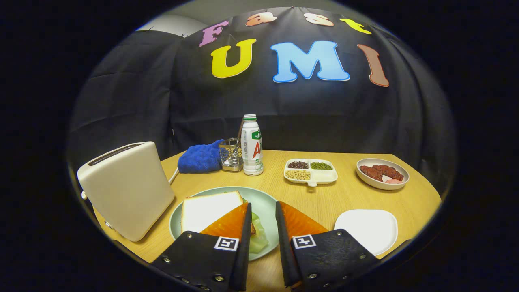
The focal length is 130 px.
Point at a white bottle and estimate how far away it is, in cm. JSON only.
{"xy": [251, 133], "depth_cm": 36.9}
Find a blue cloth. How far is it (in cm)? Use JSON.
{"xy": [199, 161], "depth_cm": 41.6}
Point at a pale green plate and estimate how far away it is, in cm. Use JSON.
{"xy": [262, 202], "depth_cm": 24.2}
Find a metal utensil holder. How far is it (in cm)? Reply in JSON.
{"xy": [231, 159], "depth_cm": 43.4}
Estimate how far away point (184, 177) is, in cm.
38.7
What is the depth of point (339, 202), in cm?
24.2
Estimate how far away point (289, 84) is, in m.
0.522
